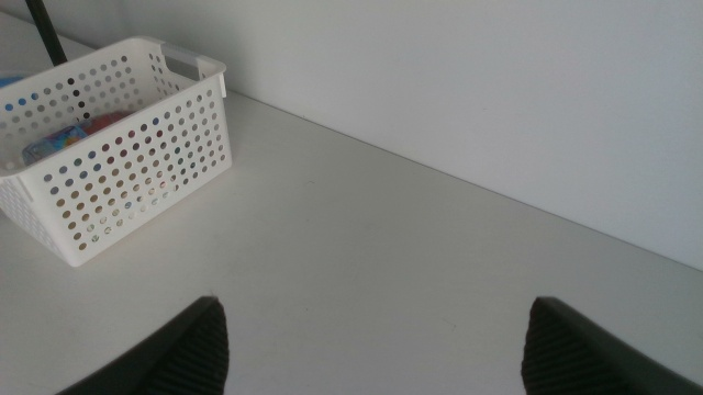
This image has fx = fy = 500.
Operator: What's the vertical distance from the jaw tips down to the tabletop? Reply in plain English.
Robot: The tool tip's height over the tabletop is 30.3 cm.
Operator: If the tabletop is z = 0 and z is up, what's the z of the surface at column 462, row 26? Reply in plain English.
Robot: Relative to the tabletop, the height of the surface at column 462, row 26 is 20.0 cm.
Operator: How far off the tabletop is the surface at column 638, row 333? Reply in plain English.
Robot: Relative to the tabletop, the height of the surface at column 638, row 333 is 0.0 cm.
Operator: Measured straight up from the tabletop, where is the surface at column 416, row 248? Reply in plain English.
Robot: The surface at column 416, row 248 is 0.0 cm above the tabletop.
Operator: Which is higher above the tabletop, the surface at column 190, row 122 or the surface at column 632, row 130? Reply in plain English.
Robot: Of the surface at column 190, row 122 and the surface at column 632, row 130, the surface at column 632, row 130 is higher.
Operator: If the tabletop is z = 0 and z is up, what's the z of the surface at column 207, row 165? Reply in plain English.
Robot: Relative to the tabletop, the height of the surface at column 207, row 165 is 2.6 cm.
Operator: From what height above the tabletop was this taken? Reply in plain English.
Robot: The camera is 40.3 cm above the tabletop.
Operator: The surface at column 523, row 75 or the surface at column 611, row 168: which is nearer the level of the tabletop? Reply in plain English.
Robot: The one that's lower is the surface at column 611, row 168.
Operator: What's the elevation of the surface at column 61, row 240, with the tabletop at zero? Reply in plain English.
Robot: Relative to the tabletop, the height of the surface at column 61, row 240 is 5.0 cm.
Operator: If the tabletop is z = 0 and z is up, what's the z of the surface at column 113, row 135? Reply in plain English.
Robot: The surface at column 113, row 135 is 13.3 cm above the tabletop.
